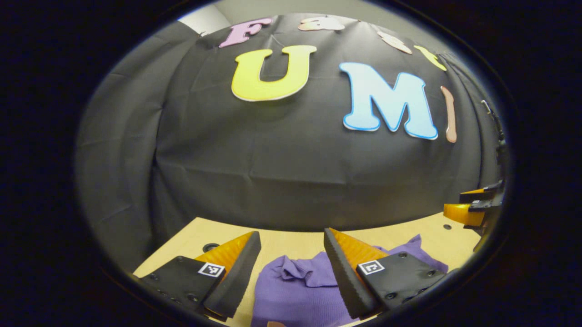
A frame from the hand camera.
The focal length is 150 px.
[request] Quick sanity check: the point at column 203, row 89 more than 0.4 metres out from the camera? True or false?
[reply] True
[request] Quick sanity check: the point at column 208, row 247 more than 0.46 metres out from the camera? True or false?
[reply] False
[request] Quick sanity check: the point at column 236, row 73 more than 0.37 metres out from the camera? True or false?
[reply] True
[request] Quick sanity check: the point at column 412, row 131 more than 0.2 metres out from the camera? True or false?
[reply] True
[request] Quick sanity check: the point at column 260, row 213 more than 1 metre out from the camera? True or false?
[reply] False
